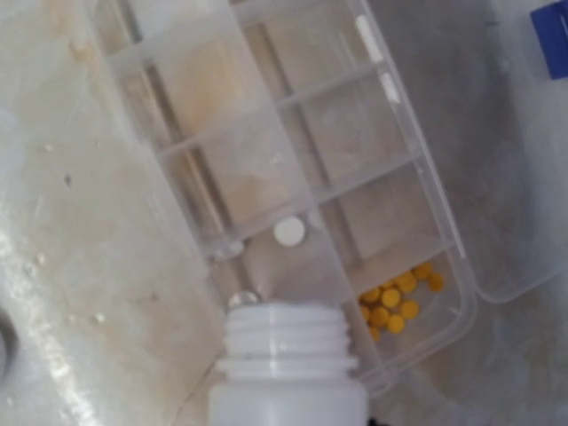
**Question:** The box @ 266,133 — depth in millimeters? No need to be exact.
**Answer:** 123

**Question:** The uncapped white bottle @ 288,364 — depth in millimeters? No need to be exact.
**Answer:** 84

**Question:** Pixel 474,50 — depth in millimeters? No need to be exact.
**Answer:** 134

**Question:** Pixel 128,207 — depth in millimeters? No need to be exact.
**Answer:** 117

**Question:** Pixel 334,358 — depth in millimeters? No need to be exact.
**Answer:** 87

